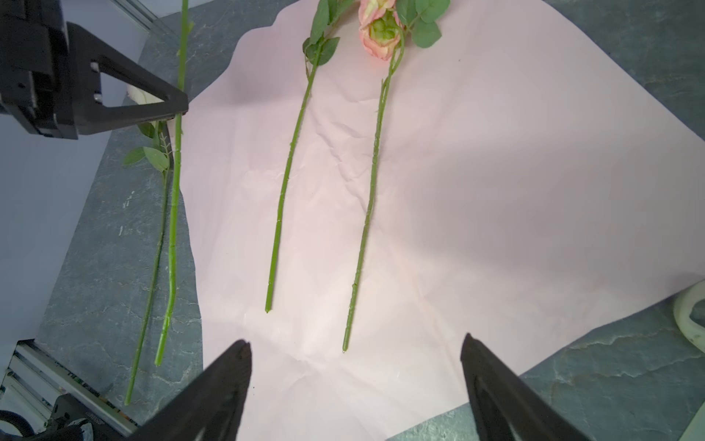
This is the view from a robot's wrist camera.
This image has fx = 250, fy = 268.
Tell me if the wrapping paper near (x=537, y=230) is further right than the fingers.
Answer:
Yes.
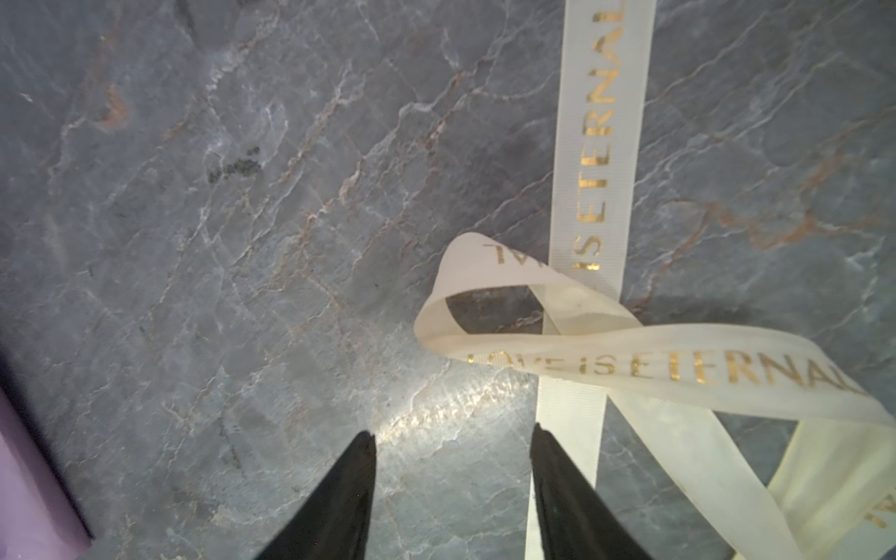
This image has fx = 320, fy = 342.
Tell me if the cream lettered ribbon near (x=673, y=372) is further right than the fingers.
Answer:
Yes.
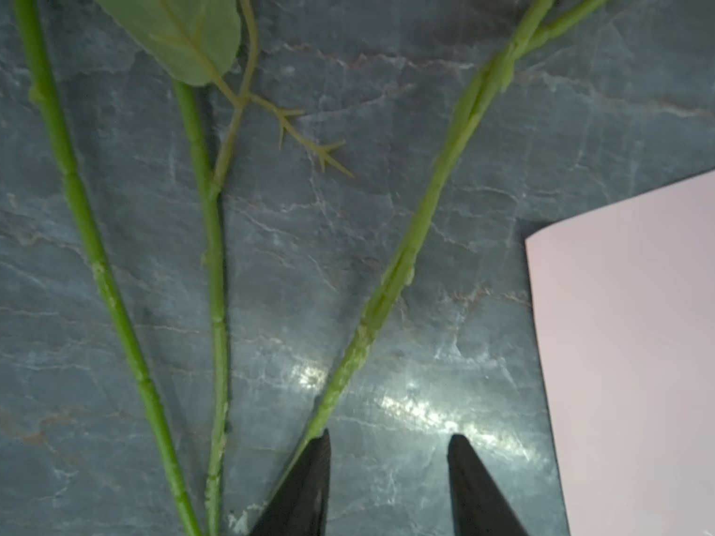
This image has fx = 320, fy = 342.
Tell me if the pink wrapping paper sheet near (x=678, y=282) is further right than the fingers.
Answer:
Yes.
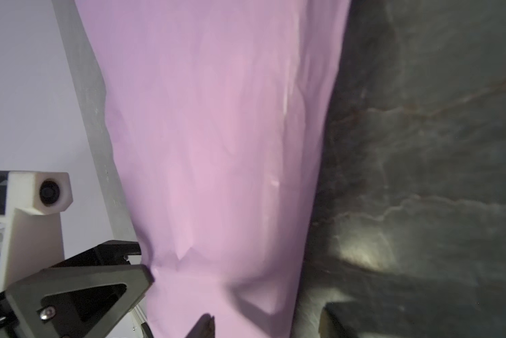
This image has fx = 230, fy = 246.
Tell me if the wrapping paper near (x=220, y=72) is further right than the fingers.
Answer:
No.
